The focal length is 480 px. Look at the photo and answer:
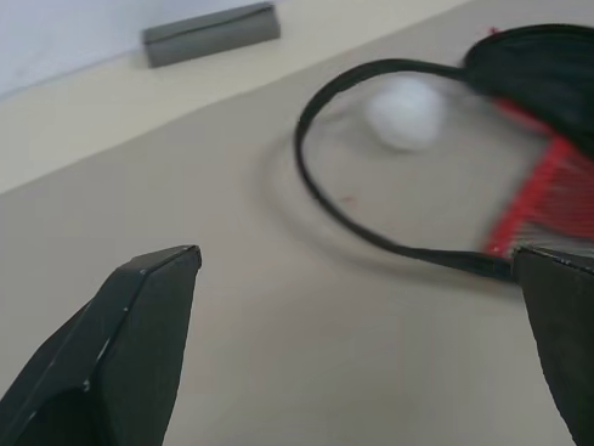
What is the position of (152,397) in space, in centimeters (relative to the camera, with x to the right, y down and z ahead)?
(-2.2, 2.7, 7.6)

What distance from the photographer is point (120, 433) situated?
0.215ft

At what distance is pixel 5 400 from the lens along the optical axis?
6.0cm

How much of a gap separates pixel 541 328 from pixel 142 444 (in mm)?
72

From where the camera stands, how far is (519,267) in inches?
3.84

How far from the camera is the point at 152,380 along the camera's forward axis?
0.249 feet

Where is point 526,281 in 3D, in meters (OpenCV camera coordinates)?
(0.047, 0.012, 0.095)

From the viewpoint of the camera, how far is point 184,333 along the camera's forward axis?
92 millimetres

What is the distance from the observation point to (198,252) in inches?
4.00

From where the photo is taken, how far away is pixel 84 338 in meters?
0.066

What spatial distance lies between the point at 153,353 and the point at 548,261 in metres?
0.071

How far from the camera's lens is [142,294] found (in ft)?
0.243

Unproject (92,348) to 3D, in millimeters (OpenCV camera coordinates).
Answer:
(-26, 16, 64)

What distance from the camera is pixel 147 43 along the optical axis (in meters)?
0.500
